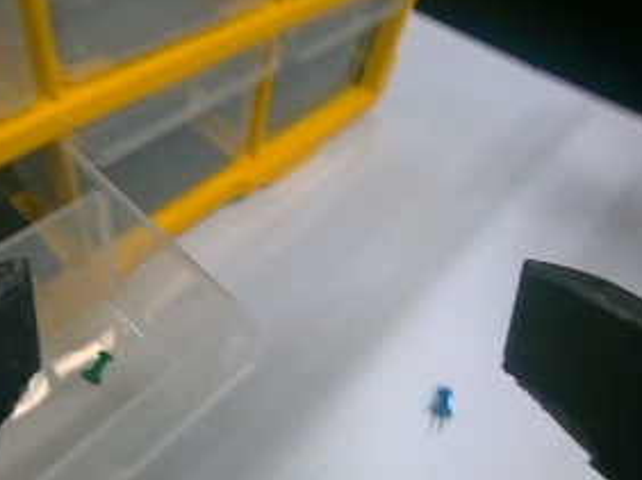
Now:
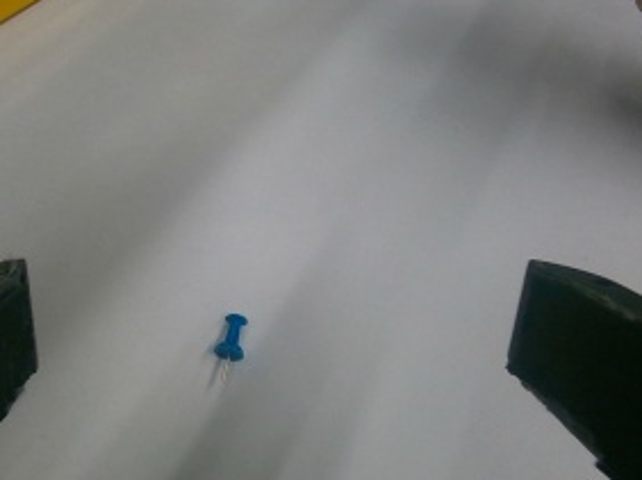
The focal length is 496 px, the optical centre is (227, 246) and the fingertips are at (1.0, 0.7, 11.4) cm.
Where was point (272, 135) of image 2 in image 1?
[462, 268]
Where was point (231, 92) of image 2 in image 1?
[432, 235]
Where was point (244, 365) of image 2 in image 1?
[452, 419]
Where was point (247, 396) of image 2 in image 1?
[454, 441]
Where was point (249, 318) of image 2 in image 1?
[454, 387]
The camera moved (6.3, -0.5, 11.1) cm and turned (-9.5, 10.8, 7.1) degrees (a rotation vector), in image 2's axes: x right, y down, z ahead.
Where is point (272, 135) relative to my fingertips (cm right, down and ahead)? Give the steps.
Match in image 1: (462, 268)
Lens distortion: small
Corrected for the turn = (462, 268) rotated by (9.5, -10.8, -7.1) degrees = (354, 165)
Parallax in x = 354 − 272 = 82 px
Pixels from centre = 354 − 227 = 127 px
Depth = (focal length × move right − pixels from centre × move ahead) ÷ parallax = (496 × 6.3 − 127 × 11.1) ÷ 82 = (3124.8 − 1409.7) ÷ 82 = 1715.1 ÷ 82 = 20.9 cm
Right of the camera = (x − centre x) × depth ÷ focal length = (272 − 227) × 20.9 ÷ 496 = 1.9 cm
Down from the camera = (y − centre y) × depth ÷ focal length = (135 − 246) × 20.9 ÷ 496 = -4.7 cm
Offset = (right, down, depth) − fingertips = (1.9, -4.7, 20.9) − (1.0, 0.7, 11.4) = (0.9, -5.4, 9.5) cm
Would closing now pinch that exact spot? no
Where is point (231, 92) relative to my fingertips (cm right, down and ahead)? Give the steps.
Match in image 1: (432, 235)
Lens distortion: small
Corrected for the turn = (432, 235) rotated by (9.5, -10.8, -7.1) degrees = (325, 136)
Parallax in x = 325 − 231 = 94 px
Pixels from centre = 325 − 227 = 98 px
Depth = (focal length × move right − pixels from centre × move ahead) ÷ parallax = (496 × 6.3 − 98 × 11.1) ÷ 94 = (3124.8 − 1087.8) ÷ 94 = 2037 ÷ 94 = 21.7 cm
Right of the camera = (x − centre x) × depth ÷ focal length = (231 − 227) × 21.7 ÷ 496 = 0.2 cm
Down from the camera = (y − centre y) × depth ÷ focal length = (92 − 246) × 21.7 ÷ 496 = -6.7 cm
Offset = (right, down, depth) − fingertips = (0.2, -6.7, 21.7) − (1.0, 0.7, 11.4) = (-0.8, -7.4, 10.3) cm
Would closing now pinch that exact spot? no
